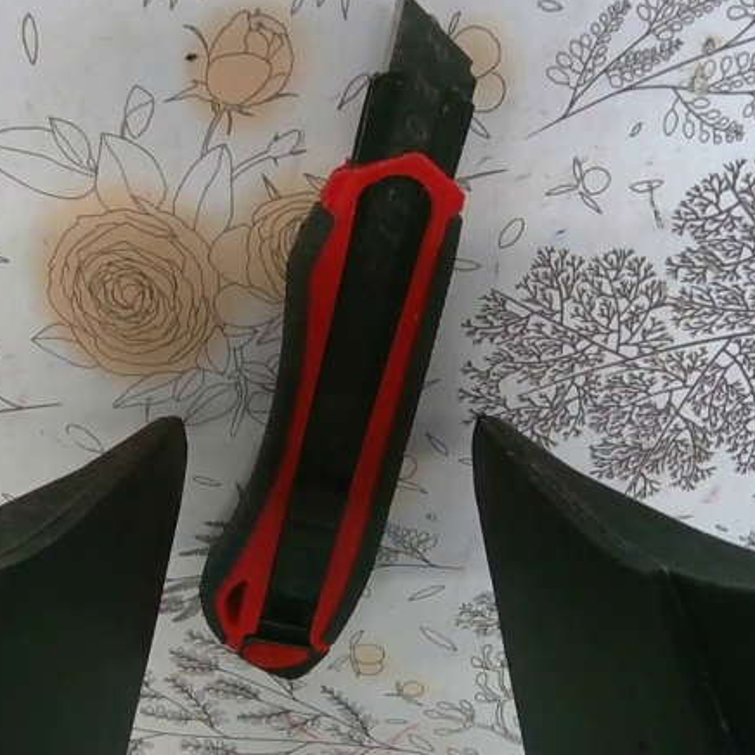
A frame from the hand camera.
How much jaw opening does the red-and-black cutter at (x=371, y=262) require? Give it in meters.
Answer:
Looks like 0.031 meters.
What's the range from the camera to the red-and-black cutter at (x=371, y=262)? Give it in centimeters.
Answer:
Its depth is about 13.0 centimeters.
